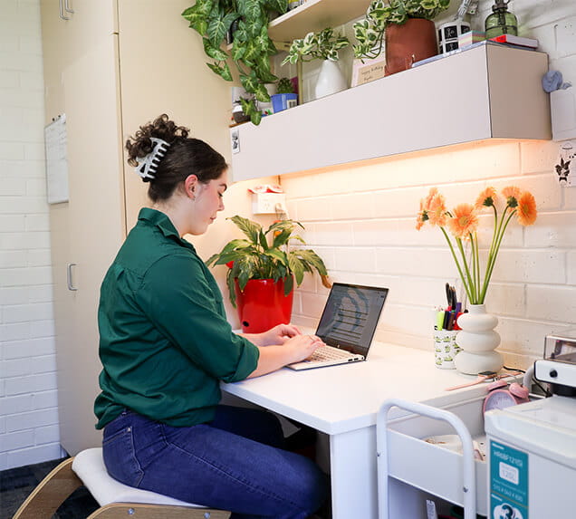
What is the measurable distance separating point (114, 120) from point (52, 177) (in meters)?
0.95

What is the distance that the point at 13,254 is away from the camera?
3.28 meters

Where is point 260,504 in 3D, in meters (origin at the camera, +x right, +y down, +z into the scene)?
(-0.07, 0.60, 1.58)

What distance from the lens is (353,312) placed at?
6.90 feet

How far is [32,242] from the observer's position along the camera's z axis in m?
3.31

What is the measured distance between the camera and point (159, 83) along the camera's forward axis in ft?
8.16

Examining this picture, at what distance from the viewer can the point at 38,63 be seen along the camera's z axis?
330 cm

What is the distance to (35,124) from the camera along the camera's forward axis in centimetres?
331

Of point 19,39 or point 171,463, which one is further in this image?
point 19,39

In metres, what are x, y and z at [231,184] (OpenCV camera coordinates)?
(-0.23, -0.31, 2.62)

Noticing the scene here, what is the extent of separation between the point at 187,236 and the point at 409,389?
1214mm

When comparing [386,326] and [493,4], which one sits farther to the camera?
[386,326]

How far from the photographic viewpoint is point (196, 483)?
158cm

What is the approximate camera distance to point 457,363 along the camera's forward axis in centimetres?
175

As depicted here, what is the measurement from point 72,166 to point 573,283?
2.14m

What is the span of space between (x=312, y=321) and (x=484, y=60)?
4.58ft

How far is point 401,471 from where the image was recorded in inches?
54.6

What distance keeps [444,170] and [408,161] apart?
0.16 meters

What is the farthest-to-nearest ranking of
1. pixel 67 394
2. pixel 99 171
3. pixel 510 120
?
pixel 67 394 > pixel 99 171 > pixel 510 120

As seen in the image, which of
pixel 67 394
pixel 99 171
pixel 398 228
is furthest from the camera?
pixel 67 394

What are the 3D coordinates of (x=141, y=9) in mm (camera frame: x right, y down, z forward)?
(-557, -951, 2447)

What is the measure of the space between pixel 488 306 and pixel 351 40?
1063 mm

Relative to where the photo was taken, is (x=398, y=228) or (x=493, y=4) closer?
(x=493, y=4)
